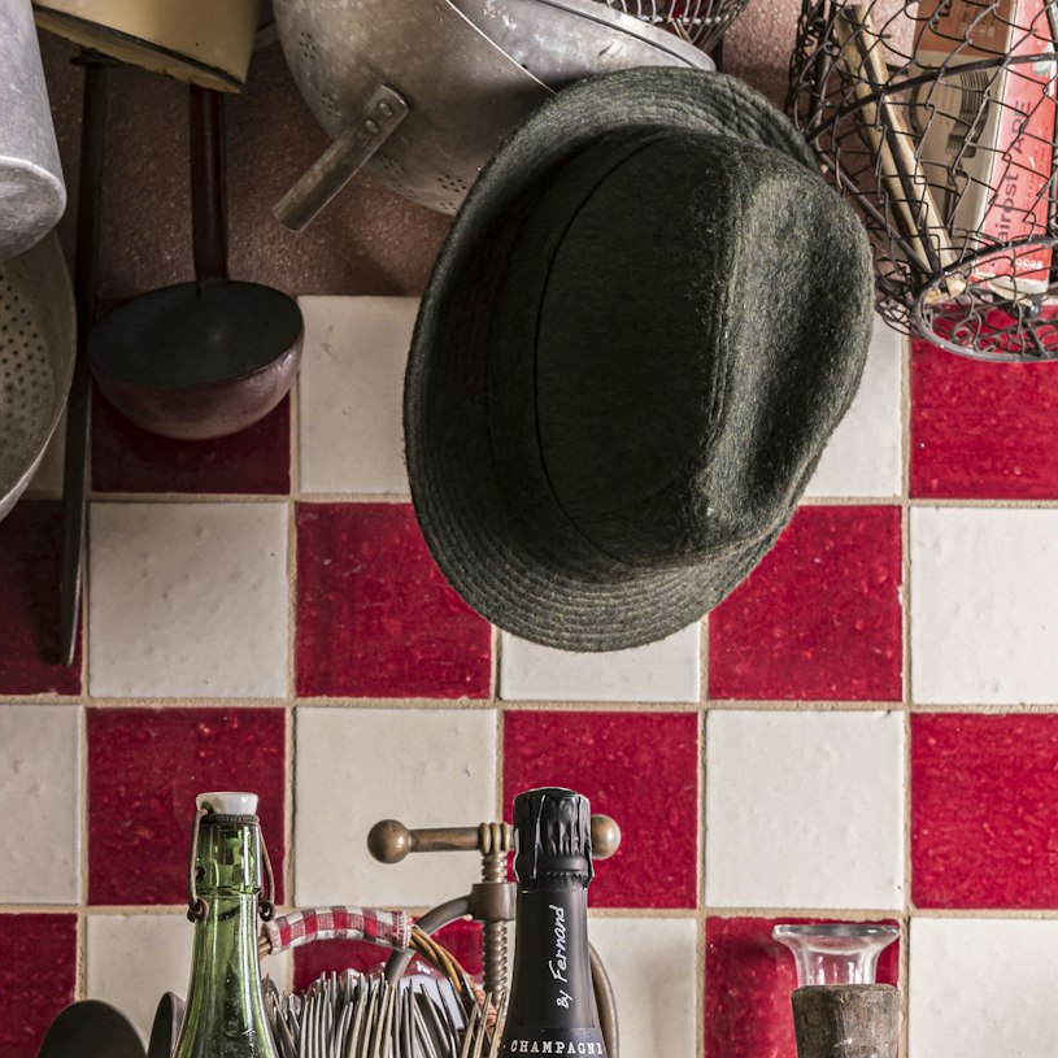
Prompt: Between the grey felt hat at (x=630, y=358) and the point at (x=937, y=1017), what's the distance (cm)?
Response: 38cm

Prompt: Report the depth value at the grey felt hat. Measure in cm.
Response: 147cm

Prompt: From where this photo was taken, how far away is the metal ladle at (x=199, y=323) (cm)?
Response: 158cm

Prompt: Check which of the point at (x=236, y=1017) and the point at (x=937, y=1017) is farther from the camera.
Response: The point at (x=937, y=1017)

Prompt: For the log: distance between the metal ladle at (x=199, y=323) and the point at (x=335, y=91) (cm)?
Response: 15cm

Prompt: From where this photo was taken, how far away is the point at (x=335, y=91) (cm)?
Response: 149cm

